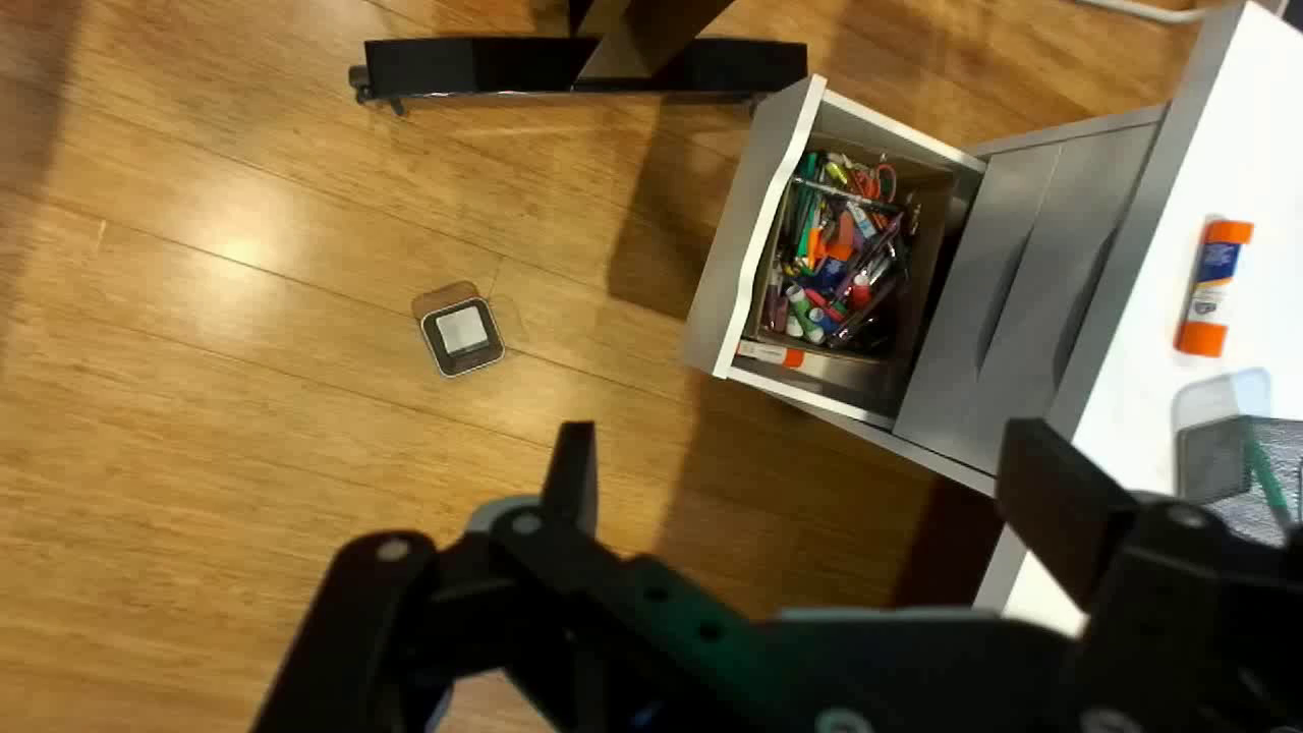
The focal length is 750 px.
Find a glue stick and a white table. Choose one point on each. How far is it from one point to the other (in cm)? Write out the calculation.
Glue stick: pixel (1214, 288), depth ~ 58.6 cm
White table: pixel (1262, 133), depth ~ 59.5 cm
Gap in the image plane ~ 13.2 cm
Depth gap = 59.5 - 58.6 = 0.9 cm
Distance = sqrt(gap in the image plane**2 + depth gap**2) = sqrt(13.2**2 + 0.9**2) = 13.2 cm
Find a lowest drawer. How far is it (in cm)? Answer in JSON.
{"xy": [738, 244], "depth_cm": 84.9}
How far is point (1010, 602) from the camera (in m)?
0.64
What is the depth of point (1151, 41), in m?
1.43
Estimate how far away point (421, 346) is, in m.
1.19
